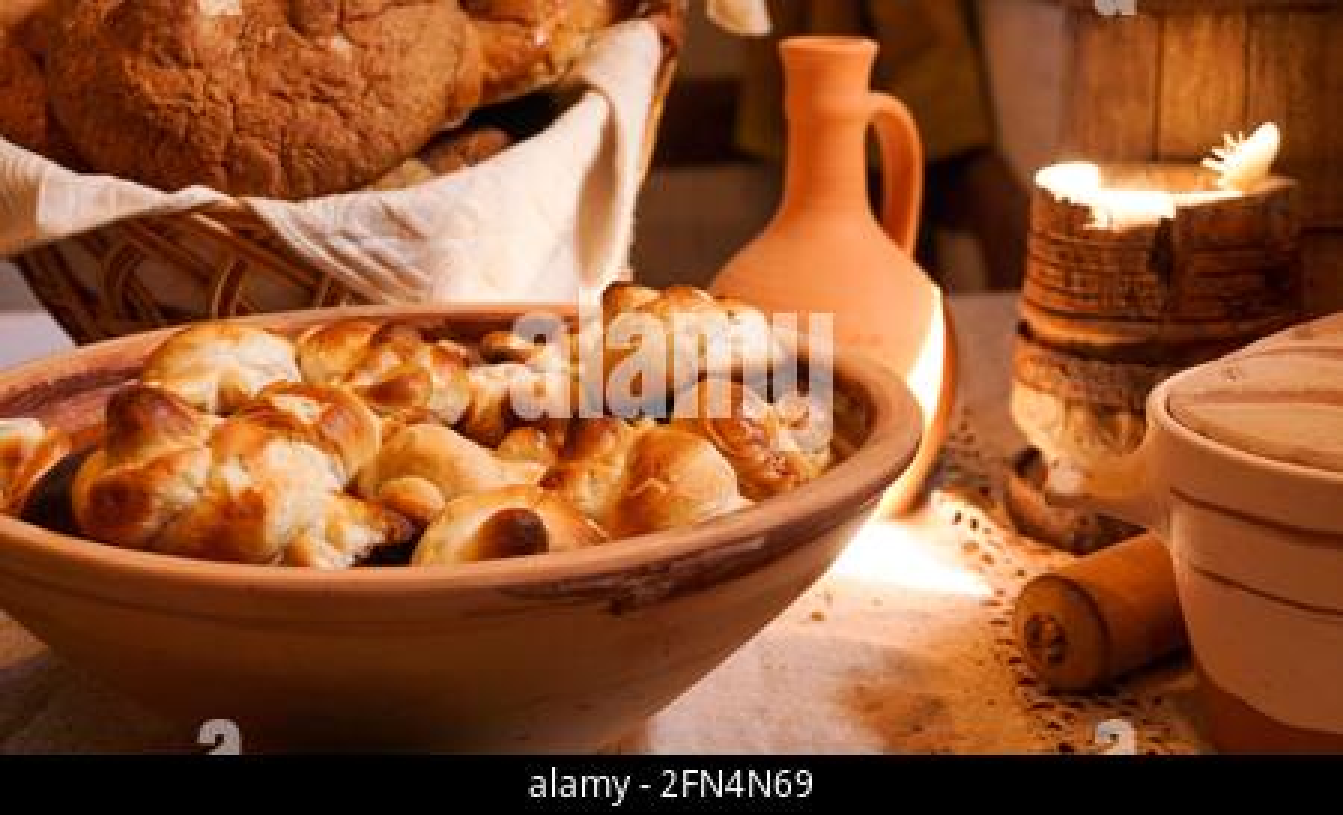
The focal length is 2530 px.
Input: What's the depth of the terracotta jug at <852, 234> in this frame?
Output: 1261mm
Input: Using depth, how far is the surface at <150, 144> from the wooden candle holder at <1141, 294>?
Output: 463mm
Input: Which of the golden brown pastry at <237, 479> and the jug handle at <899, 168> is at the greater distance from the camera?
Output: the jug handle
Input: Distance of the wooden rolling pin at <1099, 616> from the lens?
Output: 1056mm
